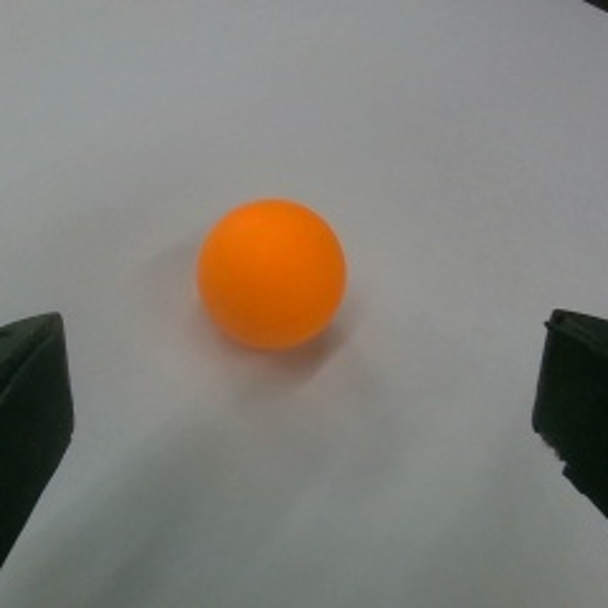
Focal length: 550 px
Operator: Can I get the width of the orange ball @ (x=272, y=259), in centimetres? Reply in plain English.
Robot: To grasp the orange ball @ (x=272, y=259), the gripper must open about 3.6 cm.
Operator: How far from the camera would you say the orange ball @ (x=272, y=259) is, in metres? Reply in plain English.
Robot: The camera is separated from the orange ball @ (x=272, y=259) by 0.130 m.
